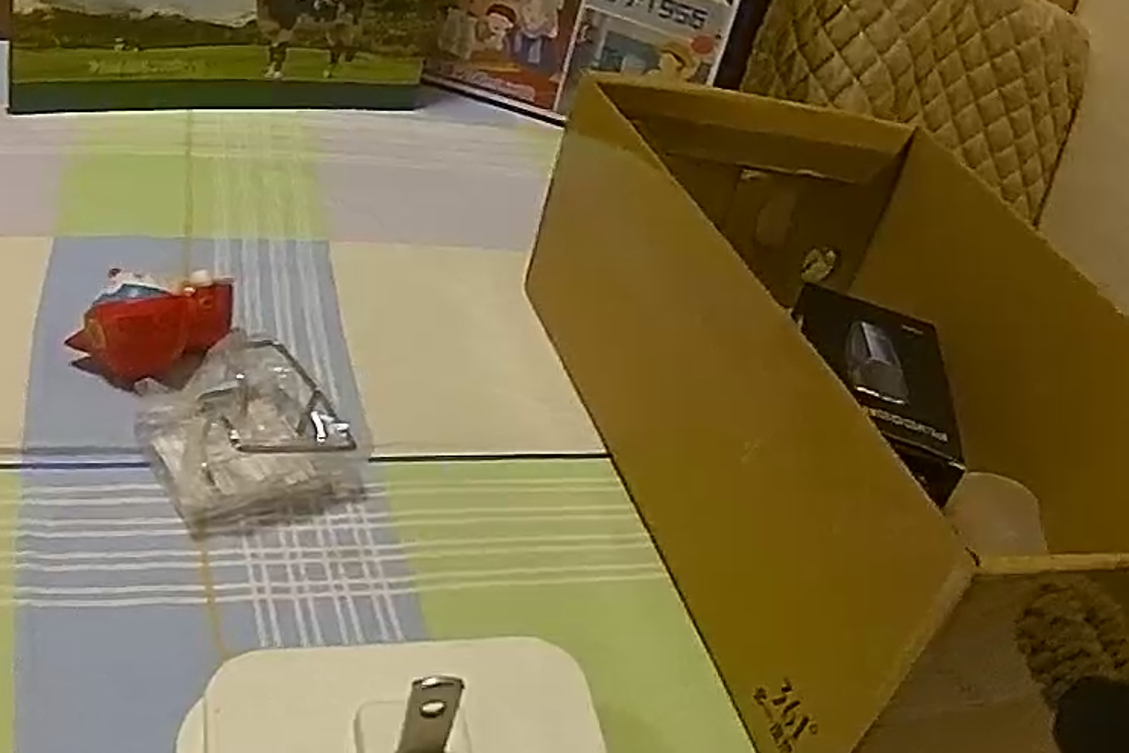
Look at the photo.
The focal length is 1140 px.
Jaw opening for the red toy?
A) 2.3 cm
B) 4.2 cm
B
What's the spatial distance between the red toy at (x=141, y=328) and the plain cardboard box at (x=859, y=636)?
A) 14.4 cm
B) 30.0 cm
B
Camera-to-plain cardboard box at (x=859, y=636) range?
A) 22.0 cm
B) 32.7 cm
B
